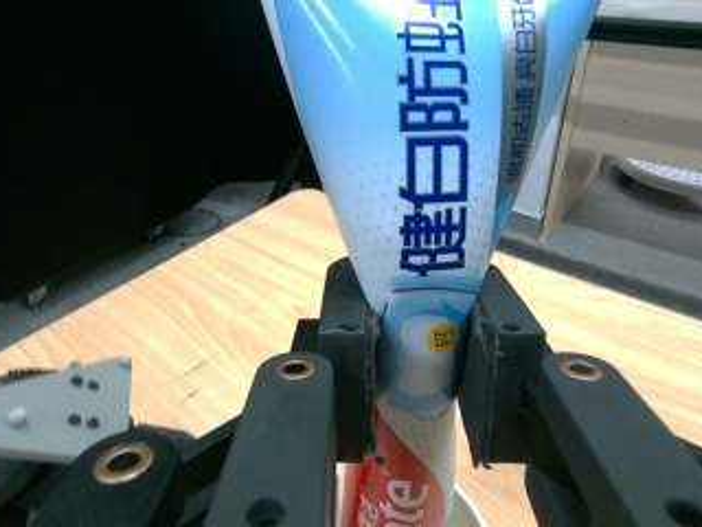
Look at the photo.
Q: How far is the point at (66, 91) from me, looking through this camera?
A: 1.170 m
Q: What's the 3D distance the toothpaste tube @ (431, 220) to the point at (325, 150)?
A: 0.020 m
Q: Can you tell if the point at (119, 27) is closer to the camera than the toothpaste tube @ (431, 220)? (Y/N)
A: N
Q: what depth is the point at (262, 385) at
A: 0.067 m
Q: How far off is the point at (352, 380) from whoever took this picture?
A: 0.077 m
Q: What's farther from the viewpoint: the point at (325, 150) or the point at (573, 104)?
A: the point at (573, 104)
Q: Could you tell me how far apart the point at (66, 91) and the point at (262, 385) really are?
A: 1.363 m
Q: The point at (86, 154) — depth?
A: 1.259 m
